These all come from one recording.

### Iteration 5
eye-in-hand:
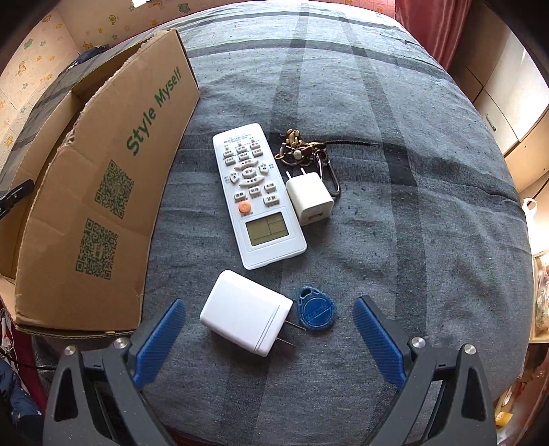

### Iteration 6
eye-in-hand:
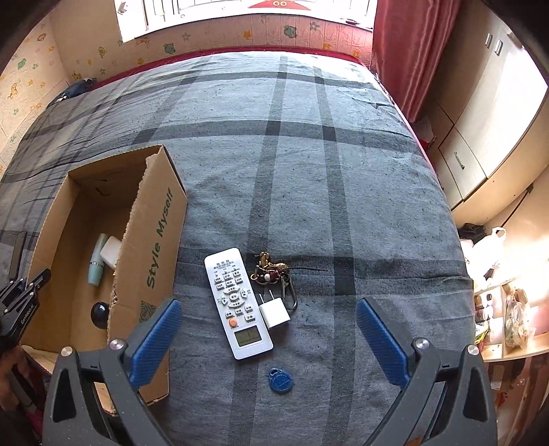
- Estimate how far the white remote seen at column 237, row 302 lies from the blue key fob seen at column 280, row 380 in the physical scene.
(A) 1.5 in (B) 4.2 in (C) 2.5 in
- (B) 4.2 in
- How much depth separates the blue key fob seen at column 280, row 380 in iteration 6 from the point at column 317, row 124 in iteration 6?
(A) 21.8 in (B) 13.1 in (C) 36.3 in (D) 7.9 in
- (D) 7.9 in
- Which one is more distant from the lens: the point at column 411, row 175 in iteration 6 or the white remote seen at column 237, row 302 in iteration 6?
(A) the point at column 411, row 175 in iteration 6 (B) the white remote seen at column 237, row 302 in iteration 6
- (A) the point at column 411, row 175 in iteration 6
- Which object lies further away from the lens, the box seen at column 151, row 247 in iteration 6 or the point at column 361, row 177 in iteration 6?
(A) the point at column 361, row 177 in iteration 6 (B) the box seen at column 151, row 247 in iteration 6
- (A) the point at column 361, row 177 in iteration 6
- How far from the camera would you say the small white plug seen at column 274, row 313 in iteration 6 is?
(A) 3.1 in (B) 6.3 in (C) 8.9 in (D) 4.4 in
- (C) 8.9 in
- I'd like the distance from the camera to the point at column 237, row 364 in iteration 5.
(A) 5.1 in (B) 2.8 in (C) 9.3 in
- (A) 5.1 in
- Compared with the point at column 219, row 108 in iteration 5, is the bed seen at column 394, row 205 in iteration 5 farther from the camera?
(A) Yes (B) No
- (B) No
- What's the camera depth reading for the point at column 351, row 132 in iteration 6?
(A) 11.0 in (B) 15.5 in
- (B) 15.5 in
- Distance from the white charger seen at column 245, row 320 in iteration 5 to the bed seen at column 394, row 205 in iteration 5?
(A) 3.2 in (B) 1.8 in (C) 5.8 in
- (C) 5.8 in
